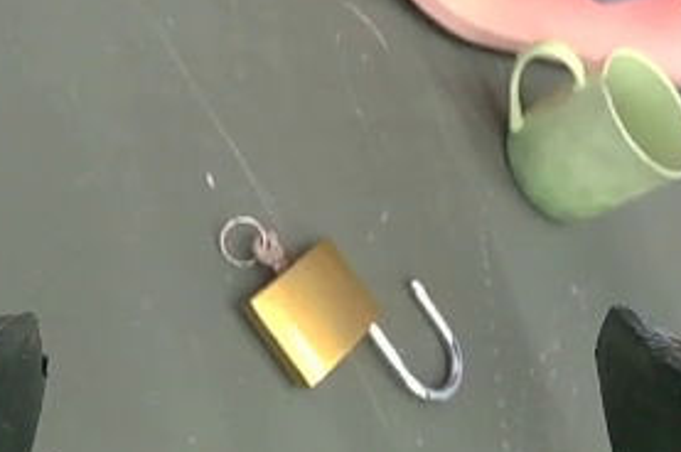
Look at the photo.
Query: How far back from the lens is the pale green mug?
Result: 570 mm.
